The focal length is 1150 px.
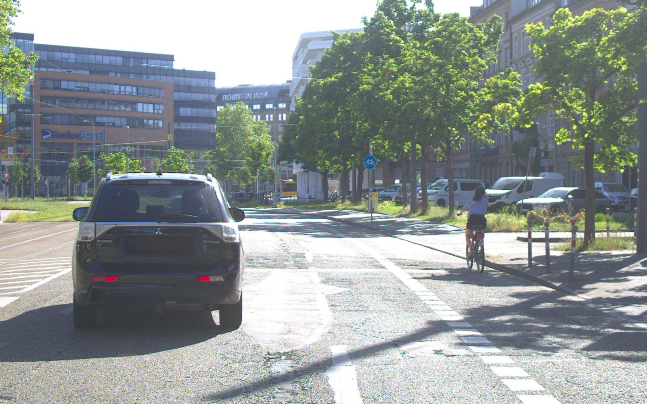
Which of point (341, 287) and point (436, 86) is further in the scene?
point (436, 86)

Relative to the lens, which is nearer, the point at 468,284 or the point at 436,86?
the point at 468,284

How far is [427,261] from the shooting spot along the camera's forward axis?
83.3ft

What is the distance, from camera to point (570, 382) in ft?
29.9

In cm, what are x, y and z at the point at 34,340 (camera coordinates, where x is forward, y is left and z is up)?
(1144, 284, -140)

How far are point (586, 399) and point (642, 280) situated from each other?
11070mm

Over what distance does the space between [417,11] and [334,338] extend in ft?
153

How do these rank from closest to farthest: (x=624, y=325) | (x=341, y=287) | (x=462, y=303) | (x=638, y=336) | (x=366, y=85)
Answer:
(x=638, y=336)
(x=624, y=325)
(x=462, y=303)
(x=341, y=287)
(x=366, y=85)

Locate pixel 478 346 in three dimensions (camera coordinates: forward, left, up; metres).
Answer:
(11.30, -1.54, -1.45)

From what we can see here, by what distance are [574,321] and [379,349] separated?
3725 mm

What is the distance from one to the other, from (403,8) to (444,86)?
1284cm

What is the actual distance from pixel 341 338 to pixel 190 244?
195cm

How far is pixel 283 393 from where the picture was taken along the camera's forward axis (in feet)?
28.7

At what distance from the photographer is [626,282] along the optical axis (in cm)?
1866

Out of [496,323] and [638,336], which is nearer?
[638,336]

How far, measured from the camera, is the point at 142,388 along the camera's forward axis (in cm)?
876

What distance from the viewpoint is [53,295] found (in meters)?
16.3

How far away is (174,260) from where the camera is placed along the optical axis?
436 inches

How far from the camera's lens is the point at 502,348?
11214mm

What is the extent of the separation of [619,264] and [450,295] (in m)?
6.30

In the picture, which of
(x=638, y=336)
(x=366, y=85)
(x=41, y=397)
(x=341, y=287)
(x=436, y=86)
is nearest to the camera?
(x=41, y=397)

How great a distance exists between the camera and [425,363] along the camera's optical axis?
1023cm

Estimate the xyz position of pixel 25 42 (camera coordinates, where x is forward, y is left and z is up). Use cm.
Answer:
(6615, 1695, 882)
